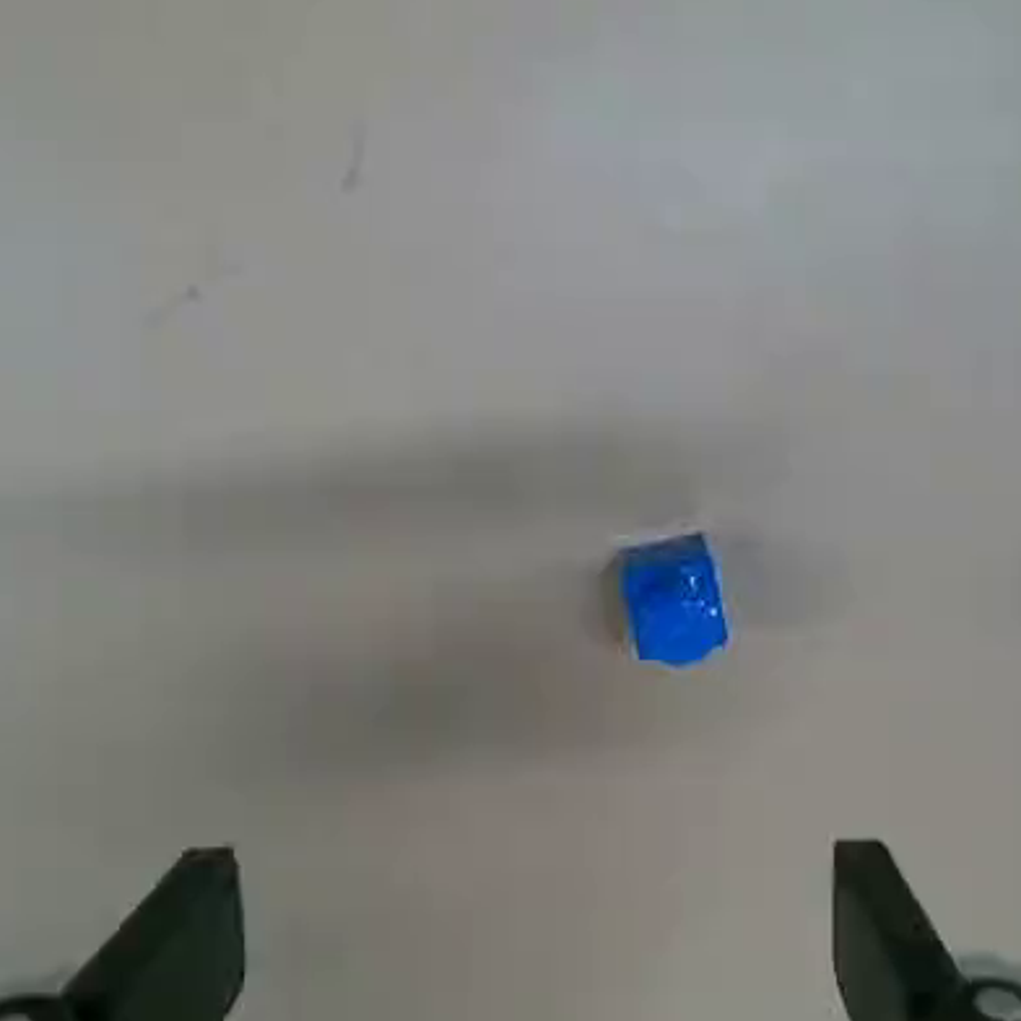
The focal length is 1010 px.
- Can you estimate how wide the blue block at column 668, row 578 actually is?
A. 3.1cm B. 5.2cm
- A
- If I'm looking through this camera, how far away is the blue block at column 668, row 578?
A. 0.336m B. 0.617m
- A
